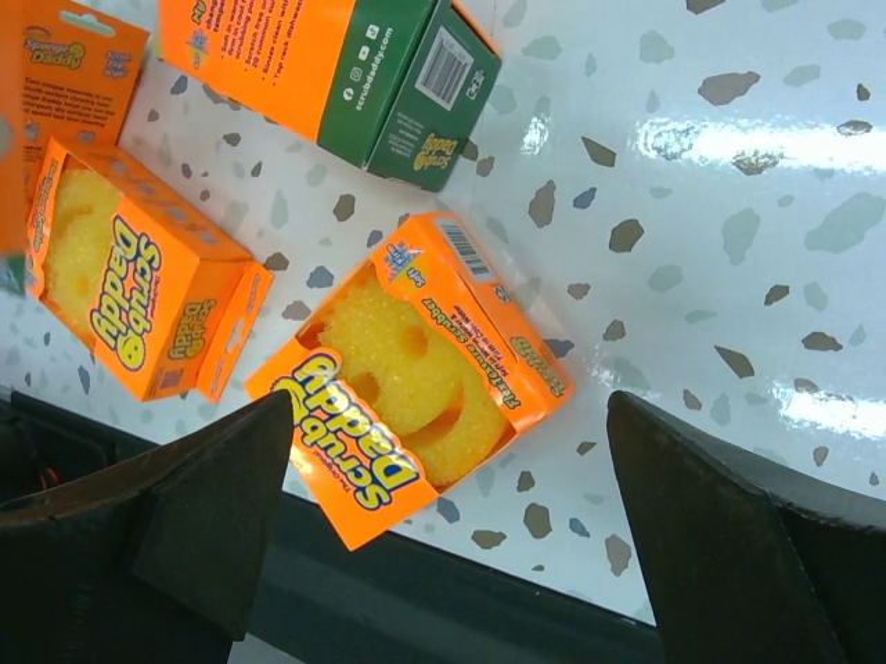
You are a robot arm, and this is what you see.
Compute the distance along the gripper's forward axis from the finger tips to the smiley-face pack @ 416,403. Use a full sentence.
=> The approach-axis offset between the TCP and the smiley-face pack @ 416,403 is 5 cm.
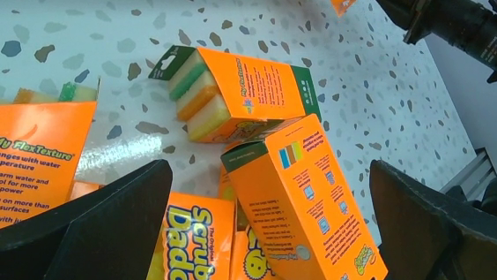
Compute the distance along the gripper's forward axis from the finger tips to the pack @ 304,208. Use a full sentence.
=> The approach-axis offset between the TCP and the pack @ 304,208 is 4 cm.
